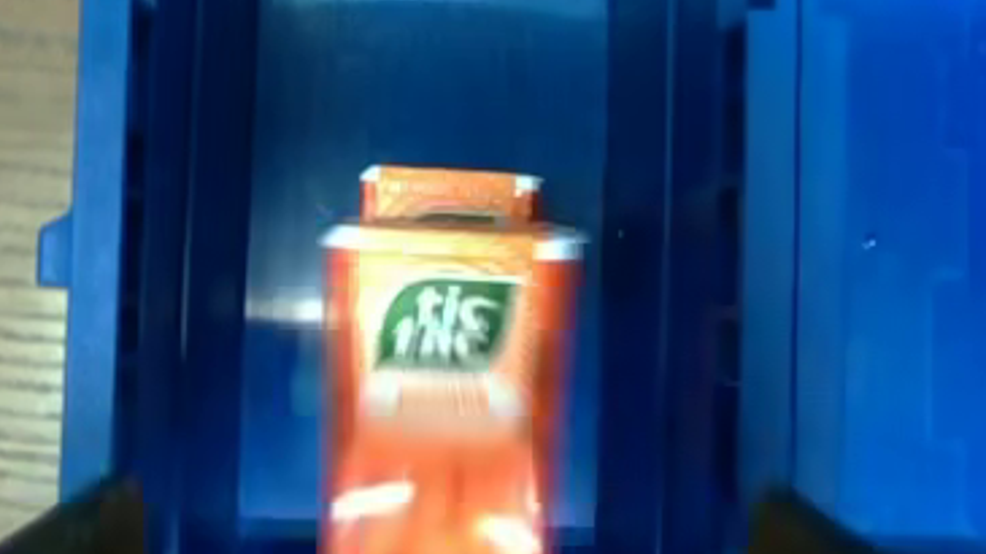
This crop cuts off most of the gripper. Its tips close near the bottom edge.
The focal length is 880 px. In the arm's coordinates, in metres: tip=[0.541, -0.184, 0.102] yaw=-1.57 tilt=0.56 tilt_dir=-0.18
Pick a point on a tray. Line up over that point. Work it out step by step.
Tray: at (768, 131)
Going straight down, the gripper lands at: (412, 441)
Error right in the image ≈ 0.048 m
Error up in the image ≈ 0.051 m
Image right, in the arm's axes = (cos(yaw), sin(yaw)) = (cos(-1.57), sin(-1.57)) = (0.001, -1.000)
Image up, in the arm's axes = (-sin(yaw), cos(yaw)) = (1.000, 0.001)
Move = error right × image right + error up × image up = 0.048 × (0.001, -1.000) + 0.051 × (1.000, 0.001) = (0.051, -0.048) m
Goal = tip + move = (0.541, -0.184) + (0.051, -0.048) = (0.592, -0.232) m
Length of the move = √(0.051² + (-0.048)²) = 0.070 m
Lined up before the move (within 0.02 m)? 0.070 ≥ 0.02, so no
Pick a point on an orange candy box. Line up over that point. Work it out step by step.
Orange candy box: at (444, 412)
Going straight down, the gripper lands at: (412, 441)
Error right in the image ≈ 0.005 m
Error up in the image ≈ 0.006 m
Image right, in the arm's axes = (cos(yaw), sin(yaw)) = (cos(-1.57), sin(-1.57)) = (0.001, -1.000)
Image up, in the arm's axes = (-sin(yaw), cos(yaw)) = (1.000, 0.001)
Move = error right × image right + error up × image up = 0.005 × (0.001, -1.000) + 0.006 × (1.000, 0.001) = (0.006, -0.005) m
Goal = tip + move = (0.541, -0.184) + (0.006, -0.005) = (0.547, -0.189) m
Length of the move = √(0.006² + (-0.005)²) = 0.008 m
Lined up before the move (within 0.02 m)? 0.008 < 0.02, so yes
